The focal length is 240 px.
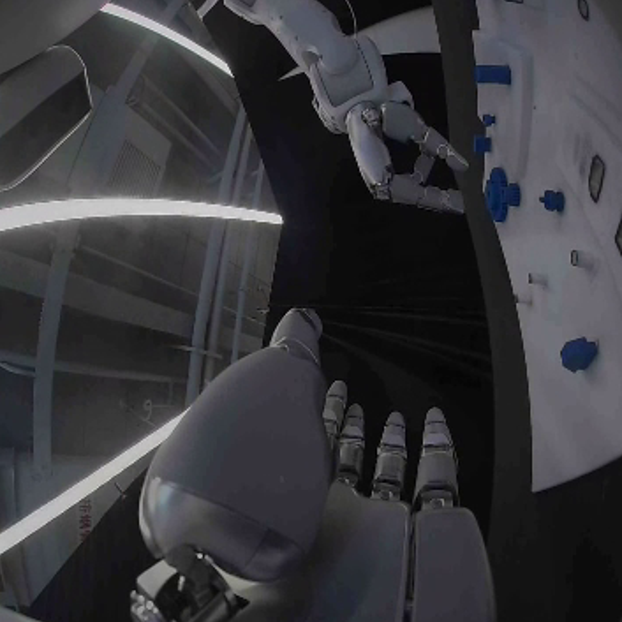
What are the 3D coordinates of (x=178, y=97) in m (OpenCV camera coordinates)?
(-1.199, -1.678, 1.772)

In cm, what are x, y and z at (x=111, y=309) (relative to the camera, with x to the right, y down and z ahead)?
(-152.5, -4.2, 146.4)

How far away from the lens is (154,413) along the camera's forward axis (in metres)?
1.750

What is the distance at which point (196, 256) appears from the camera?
2149mm

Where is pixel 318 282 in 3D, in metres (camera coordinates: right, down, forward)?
(0.039, -0.123, 1.322)

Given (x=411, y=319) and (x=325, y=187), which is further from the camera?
(x=325, y=187)

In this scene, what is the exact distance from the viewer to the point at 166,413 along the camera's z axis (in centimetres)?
184.6

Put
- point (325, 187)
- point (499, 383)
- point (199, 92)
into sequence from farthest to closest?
point (199, 92), point (325, 187), point (499, 383)

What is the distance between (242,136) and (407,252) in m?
2.270

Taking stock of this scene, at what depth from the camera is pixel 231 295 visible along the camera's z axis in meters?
2.251

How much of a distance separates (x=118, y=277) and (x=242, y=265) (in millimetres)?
1169

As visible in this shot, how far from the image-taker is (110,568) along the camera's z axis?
15.65 inches

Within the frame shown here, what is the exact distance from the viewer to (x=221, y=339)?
2.145 m

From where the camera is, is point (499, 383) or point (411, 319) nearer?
point (499, 383)

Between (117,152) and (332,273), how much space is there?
5.990ft

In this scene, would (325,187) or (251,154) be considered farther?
(251,154)

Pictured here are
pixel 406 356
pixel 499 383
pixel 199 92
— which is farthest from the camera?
pixel 199 92

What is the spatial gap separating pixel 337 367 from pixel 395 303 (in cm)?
34.8

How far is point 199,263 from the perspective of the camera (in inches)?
86.29

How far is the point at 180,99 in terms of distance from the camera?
1793 millimetres

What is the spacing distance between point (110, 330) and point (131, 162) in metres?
1.117

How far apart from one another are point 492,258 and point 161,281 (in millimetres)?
2216

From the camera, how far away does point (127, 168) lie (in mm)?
1476
